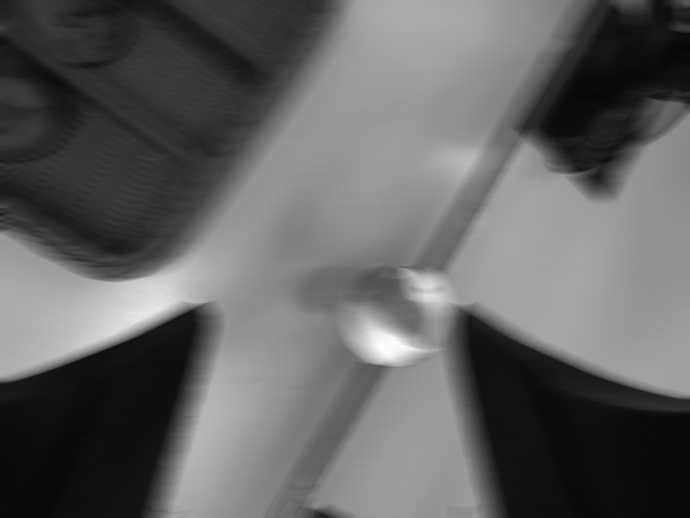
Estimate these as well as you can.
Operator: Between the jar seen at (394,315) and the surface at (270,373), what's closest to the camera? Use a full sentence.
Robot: Out of the jar seen at (394,315) and the surface at (270,373), closest to the camera is the jar seen at (394,315).
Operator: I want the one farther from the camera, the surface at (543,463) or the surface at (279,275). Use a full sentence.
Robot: Depth comparison of the surface at (543,463) and the surface at (279,275): the farther is the surface at (279,275).
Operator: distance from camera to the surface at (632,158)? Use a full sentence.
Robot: The distance between the lens and the surface at (632,158) is 47.5 cm.
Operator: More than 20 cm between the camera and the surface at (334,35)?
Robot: Yes
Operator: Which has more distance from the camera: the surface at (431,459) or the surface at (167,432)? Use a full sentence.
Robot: Of the surface at (167,432) and the surface at (431,459), the one with the larger depth is the surface at (431,459).
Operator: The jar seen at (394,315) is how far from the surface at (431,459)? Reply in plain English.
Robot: Straight-line distance, the surface at (431,459) to the jar seen at (394,315): 23.2 cm.
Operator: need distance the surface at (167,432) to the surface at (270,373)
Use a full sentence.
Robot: Between the surface at (167,432) and the surface at (270,373), the distance is 24.9 cm.
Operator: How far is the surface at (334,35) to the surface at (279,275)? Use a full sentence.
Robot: The distance separating the surface at (334,35) and the surface at (279,275) is roughly 22.2 cm.
